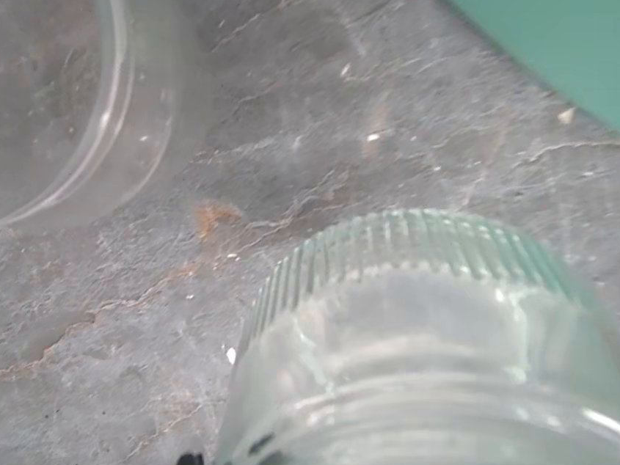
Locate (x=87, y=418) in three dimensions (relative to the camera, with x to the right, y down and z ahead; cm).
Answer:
(-10.2, 8.0, 21.5)

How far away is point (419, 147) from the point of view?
0.21m

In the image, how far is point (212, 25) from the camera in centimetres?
19.3

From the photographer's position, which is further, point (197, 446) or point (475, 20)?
point (197, 446)

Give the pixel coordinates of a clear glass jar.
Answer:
(428, 416)

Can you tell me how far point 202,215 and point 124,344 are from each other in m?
0.07

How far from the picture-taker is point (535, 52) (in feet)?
0.68

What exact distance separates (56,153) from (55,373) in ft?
0.31

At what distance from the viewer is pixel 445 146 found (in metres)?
0.21

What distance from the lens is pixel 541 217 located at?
0.22 meters

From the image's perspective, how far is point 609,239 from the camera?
0.745ft

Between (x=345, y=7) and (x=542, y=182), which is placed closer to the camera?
(x=345, y=7)

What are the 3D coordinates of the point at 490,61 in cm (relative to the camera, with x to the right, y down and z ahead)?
(7.0, -6.5, 20.9)

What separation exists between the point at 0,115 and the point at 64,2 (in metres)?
0.05

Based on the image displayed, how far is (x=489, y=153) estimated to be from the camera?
215 millimetres

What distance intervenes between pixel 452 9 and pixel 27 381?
0.773 ft

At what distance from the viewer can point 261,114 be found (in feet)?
0.66
